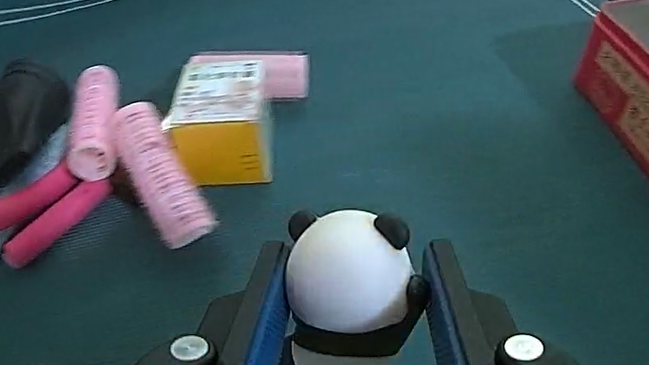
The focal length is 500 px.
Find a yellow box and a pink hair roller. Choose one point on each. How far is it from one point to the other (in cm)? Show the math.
Yellow box: at (217, 123), depth ≈ 22.3 cm
Pink hair roller: at (168, 192), depth ≈ 21.0 cm
Difference across the image ≈ 3.7 cm
Depth difference = 22.3 - 21.0 = 1.3 cm
Total distance = sqrt(difference across the image^2 + depth difference^2) = sqrt(3.7^2 + 1.3^2) = 3.9 cm
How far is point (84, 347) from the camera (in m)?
0.179
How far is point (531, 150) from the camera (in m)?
0.274
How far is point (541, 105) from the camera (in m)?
0.305
